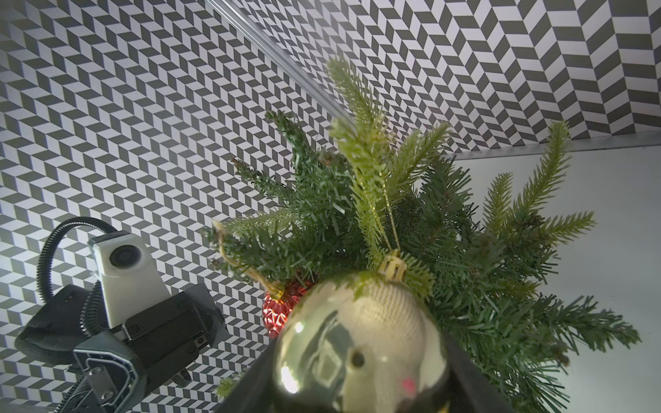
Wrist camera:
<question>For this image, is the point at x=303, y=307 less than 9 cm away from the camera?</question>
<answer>yes</answer>
